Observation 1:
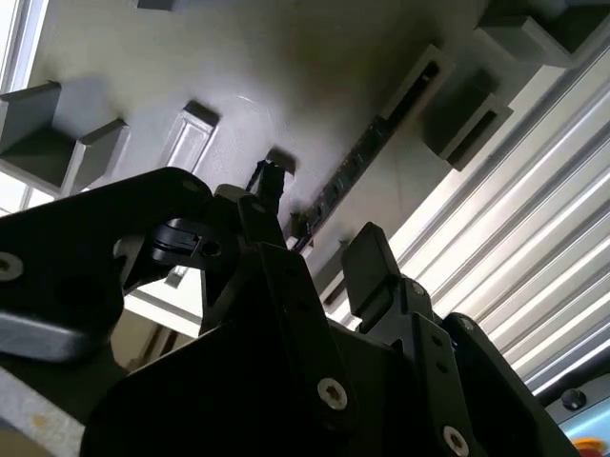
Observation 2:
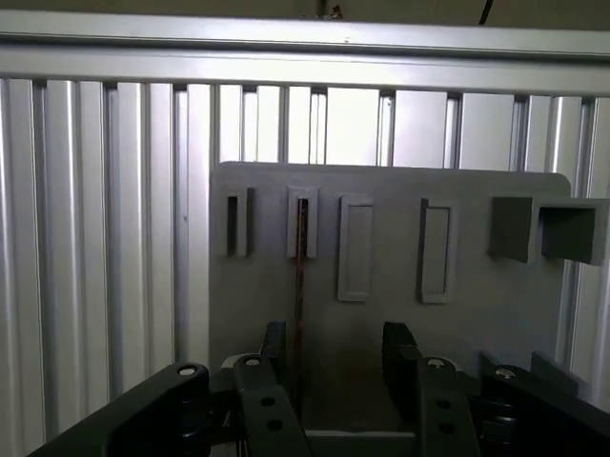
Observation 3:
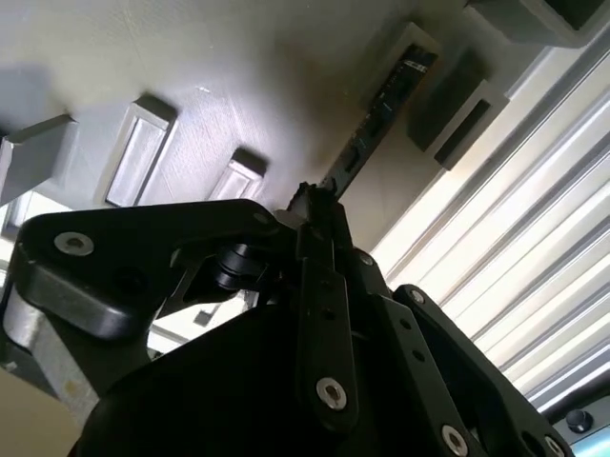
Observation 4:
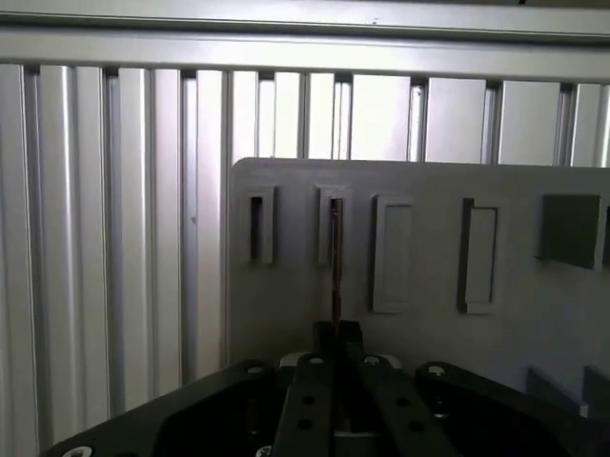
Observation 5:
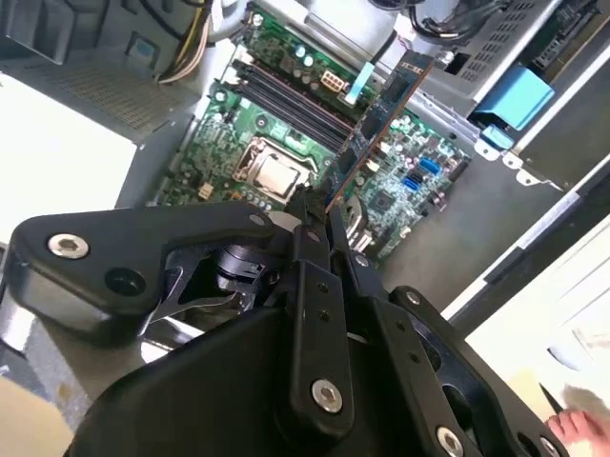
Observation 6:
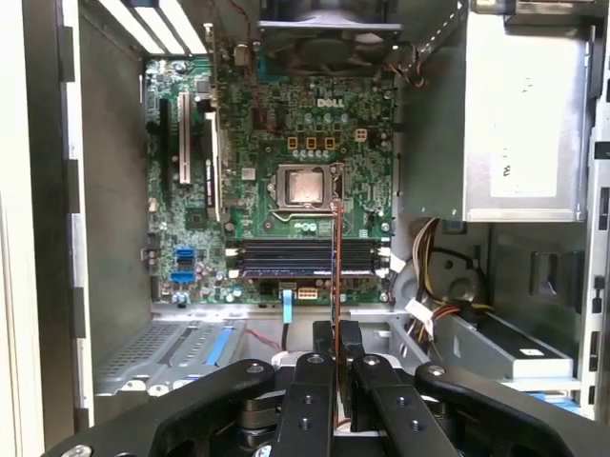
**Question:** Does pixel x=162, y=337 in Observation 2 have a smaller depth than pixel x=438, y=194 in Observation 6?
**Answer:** yes

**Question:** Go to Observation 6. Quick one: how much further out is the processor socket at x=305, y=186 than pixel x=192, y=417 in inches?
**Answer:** 11.2 inches

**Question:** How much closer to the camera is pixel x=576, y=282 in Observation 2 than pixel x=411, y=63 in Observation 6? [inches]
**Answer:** 3.6 inches

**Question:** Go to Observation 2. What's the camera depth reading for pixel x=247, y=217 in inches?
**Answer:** 7.8 inches

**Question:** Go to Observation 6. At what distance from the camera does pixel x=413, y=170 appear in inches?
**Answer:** 13.6 inches

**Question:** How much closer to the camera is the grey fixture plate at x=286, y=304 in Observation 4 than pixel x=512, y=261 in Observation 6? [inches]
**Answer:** 6.1 inches

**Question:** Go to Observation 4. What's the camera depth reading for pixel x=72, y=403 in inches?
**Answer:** 8.1 inches

